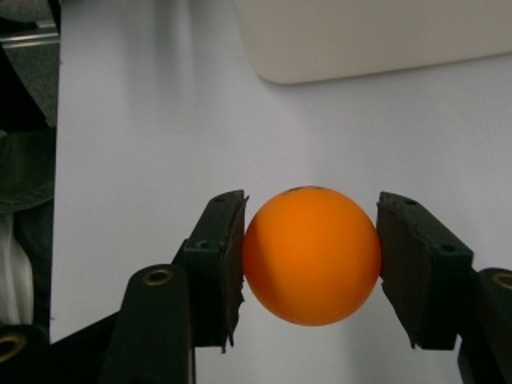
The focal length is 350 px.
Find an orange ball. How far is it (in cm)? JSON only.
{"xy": [311, 250], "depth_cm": 7.4}
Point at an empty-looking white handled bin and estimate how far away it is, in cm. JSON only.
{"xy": [312, 39], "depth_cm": 22.2}
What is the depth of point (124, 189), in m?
0.252
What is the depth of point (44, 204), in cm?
35.0
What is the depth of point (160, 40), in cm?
29.4
